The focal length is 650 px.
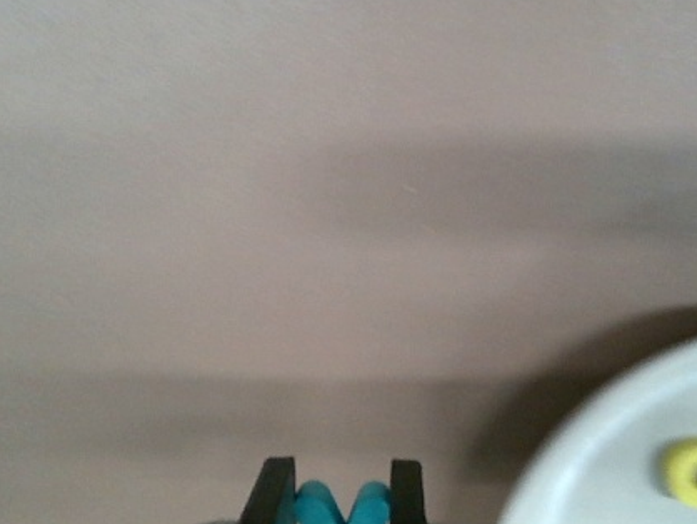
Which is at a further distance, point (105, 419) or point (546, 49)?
point (105, 419)

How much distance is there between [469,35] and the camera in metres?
0.195

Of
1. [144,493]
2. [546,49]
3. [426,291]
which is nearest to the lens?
[546,49]

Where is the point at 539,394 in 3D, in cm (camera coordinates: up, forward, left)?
(-4.7, 22.3, -6.7)

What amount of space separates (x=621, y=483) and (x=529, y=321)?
7.0cm

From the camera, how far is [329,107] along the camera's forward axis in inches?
7.97

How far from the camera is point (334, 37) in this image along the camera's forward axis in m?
0.197

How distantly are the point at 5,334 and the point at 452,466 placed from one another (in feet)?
0.535

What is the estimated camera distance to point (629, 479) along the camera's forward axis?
22.5 centimetres

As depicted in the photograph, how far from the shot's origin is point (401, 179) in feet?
0.679

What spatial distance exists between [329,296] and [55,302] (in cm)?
9.3

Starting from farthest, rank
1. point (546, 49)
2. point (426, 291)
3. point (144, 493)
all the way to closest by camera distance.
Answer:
point (144, 493)
point (426, 291)
point (546, 49)

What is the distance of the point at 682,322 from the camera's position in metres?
0.214

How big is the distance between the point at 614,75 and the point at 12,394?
0.230 metres

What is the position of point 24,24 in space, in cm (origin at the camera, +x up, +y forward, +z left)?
(7.2, 20.1, 9.8)

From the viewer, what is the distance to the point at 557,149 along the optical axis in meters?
0.202

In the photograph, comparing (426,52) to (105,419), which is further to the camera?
(105,419)

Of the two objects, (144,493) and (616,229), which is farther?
(144,493)

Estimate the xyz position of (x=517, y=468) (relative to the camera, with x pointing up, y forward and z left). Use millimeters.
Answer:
(-75, 231, -62)

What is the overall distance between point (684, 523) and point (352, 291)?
0.495ft

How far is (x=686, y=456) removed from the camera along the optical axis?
21.6cm

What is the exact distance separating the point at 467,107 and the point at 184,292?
0.111 metres

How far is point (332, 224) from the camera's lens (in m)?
0.212
